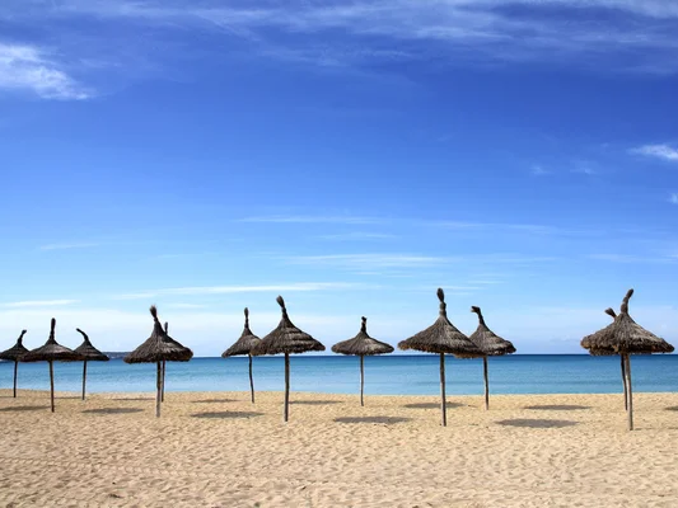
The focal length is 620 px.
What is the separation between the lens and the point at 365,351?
21.1m

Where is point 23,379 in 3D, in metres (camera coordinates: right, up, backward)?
(-31.70, -12.64, -62.88)

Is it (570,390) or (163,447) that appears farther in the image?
(570,390)

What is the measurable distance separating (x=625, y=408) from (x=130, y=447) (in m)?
14.7

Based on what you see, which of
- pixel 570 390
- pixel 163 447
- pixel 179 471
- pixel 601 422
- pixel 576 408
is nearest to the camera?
pixel 179 471

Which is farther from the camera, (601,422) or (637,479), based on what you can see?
(601,422)

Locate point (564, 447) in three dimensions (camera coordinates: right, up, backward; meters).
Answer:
(4.53, -3.91, -12.36)

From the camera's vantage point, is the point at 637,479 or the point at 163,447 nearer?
the point at 637,479

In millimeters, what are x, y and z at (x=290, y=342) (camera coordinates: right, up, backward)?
(-1284, -2364, -16511)

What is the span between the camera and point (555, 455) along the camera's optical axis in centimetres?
1162

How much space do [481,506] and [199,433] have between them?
8.59 meters

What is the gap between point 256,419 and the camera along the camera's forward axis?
17719 millimetres

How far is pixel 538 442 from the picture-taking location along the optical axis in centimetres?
1298

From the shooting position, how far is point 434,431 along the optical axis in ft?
48.9

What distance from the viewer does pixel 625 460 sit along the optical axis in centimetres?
1106

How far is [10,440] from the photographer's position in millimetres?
14320

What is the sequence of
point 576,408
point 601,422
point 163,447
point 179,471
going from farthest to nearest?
1. point 576,408
2. point 601,422
3. point 163,447
4. point 179,471

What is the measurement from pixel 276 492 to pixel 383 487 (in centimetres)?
165

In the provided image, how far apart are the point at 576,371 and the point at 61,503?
7226cm

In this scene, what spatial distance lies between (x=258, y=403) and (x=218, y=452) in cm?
1096

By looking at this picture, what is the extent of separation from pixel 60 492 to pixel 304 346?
25.6 feet

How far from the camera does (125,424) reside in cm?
1679

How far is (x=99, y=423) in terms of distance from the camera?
17.2m
